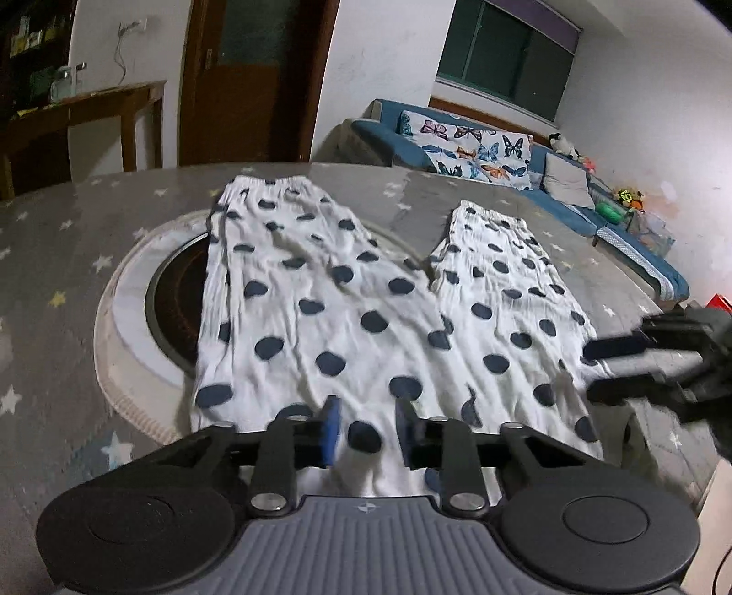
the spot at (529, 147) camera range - 2.21 meters
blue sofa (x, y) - (410, 150)
